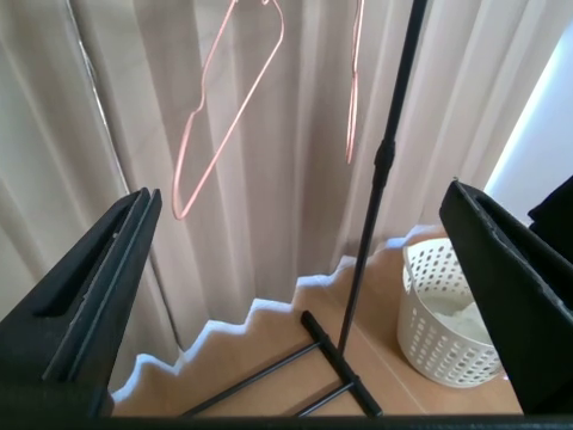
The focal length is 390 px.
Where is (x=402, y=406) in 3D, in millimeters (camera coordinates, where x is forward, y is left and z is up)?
(1196, -351, -581)

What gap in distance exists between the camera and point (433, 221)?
65.43 inches

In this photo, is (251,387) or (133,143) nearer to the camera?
(133,143)

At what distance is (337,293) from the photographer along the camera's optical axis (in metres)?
1.500

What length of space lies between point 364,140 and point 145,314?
0.770 m

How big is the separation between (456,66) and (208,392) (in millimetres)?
1211

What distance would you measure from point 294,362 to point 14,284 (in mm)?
843

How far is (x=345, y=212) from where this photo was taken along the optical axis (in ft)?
4.153

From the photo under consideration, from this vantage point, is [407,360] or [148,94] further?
[407,360]

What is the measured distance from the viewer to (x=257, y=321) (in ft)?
4.587

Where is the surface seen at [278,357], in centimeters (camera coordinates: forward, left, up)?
(130.2, 2.8, -47.3)

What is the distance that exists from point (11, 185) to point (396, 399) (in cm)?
116.4

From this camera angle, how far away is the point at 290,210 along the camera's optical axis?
3.616ft

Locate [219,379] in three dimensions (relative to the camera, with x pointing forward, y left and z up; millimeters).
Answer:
(1244, 218, -525)

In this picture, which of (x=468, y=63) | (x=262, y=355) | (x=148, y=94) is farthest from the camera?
(x=262, y=355)

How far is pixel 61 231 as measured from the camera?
0.787 metres

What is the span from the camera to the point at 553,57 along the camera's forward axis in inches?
52.53

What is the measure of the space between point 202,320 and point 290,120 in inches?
28.88

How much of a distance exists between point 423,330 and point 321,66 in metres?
0.762

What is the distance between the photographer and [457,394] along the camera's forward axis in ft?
4.029

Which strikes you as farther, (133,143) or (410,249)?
(410,249)

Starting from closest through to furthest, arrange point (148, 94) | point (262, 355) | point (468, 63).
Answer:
point (148, 94) < point (468, 63) < point (262, 355)

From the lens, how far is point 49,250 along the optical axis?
0.775 meters
